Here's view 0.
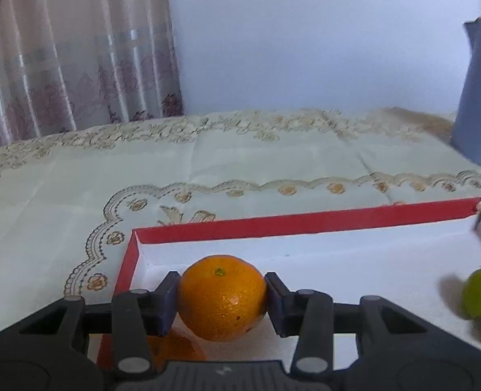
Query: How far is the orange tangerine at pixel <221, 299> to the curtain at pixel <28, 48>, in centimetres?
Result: 86.1 centimeters
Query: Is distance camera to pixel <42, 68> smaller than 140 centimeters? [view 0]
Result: yes
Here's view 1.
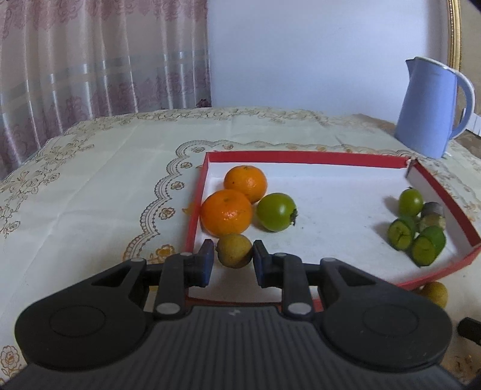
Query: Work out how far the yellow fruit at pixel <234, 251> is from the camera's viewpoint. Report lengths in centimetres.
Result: 12.9 centimeters
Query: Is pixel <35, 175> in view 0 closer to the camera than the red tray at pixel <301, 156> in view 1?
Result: no
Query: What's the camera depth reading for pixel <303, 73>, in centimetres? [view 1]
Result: 96.8 centimeters
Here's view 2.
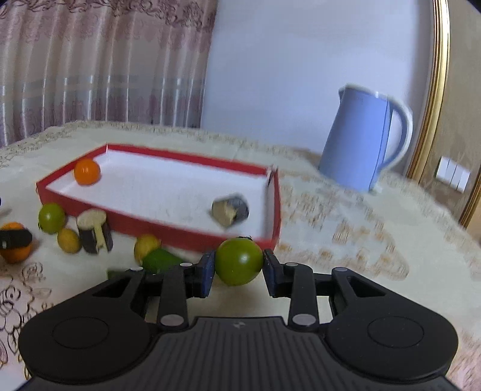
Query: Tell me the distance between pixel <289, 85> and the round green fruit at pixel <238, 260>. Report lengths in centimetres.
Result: 113.2 centimeters
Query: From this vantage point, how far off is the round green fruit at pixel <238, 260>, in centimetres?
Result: 12.6 centimeters
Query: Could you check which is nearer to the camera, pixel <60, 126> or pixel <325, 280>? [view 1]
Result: pixel <325, 280>
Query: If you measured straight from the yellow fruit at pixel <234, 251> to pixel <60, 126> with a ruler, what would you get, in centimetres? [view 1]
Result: 82.0 centimeters
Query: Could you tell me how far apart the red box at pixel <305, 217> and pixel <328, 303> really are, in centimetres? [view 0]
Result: 12.3 centimeters
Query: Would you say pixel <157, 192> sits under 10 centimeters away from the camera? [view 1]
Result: no
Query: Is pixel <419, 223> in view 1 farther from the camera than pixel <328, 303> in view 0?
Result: yes
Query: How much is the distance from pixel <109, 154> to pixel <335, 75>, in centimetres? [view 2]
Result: 101.8 centimeters
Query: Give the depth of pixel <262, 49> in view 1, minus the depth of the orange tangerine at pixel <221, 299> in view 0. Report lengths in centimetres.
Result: 84.3 centimeters
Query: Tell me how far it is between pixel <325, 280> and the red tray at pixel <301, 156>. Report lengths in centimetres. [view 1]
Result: 20.7 centimeters
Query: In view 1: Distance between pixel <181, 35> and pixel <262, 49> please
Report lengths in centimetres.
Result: 42.0 centimeters
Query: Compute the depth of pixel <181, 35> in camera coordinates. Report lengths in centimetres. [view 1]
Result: 92.1 centimeters
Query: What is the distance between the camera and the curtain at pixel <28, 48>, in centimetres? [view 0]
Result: 60.1 centimeters
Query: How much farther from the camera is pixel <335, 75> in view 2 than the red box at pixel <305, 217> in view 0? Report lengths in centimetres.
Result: 67.7 centimeters
